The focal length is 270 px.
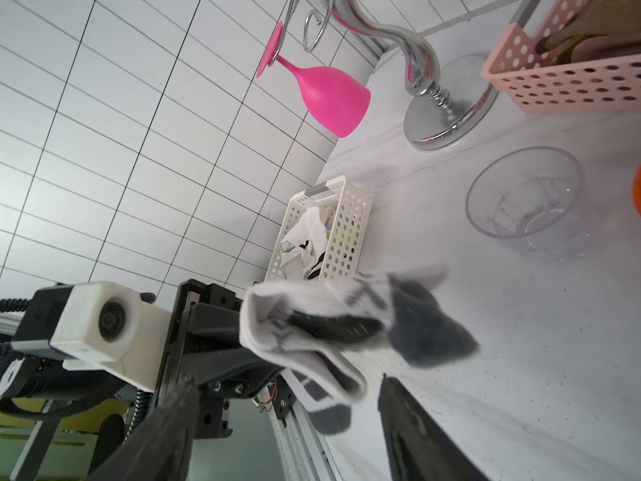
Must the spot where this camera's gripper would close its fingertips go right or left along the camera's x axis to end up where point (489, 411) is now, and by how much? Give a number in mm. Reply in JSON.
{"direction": "right", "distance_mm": 179}

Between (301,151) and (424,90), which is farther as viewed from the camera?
(301,151)

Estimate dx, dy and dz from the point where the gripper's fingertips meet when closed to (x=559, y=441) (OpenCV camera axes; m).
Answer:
(0.210, 0.108, 0.161)

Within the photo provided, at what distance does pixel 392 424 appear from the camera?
89 millimetres

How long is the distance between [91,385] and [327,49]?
2.712ft

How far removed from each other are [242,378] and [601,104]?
42.0 cm

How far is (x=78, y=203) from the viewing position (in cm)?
57.6

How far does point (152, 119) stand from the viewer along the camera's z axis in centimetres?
59.8

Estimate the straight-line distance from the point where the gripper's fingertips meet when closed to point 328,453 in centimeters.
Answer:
41.1

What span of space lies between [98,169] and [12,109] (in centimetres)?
17.7

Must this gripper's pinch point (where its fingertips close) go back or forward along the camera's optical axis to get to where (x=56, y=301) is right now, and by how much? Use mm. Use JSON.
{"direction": "forward", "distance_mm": 24}

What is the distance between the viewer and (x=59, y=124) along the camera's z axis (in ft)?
1.707

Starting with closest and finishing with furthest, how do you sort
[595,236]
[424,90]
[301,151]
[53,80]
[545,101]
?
[595,236] → [545,101] → [424,90] → [53,80] → [301,151]

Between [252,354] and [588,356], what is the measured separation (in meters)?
0.289

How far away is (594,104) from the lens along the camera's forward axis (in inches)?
12.34

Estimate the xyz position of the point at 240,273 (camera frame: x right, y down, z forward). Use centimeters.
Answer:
(-25.6, 9.7, 82.3)

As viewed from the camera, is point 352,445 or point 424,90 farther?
point 424,90

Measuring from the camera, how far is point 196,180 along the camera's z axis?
2.237ft

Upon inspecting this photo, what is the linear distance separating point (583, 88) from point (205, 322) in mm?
404

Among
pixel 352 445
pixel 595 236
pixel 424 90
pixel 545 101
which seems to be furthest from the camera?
pixel 424 90

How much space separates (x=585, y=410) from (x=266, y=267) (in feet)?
2.375

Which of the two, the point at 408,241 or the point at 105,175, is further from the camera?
the point at 105,175

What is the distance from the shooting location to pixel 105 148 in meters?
0.572

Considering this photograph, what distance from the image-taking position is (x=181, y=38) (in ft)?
1.902

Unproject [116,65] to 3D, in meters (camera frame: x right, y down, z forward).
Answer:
(-0.451, -0.362, 0.538)

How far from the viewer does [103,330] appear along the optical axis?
4.76 inches

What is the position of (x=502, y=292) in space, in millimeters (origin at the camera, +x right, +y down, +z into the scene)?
(198, 53, 328)
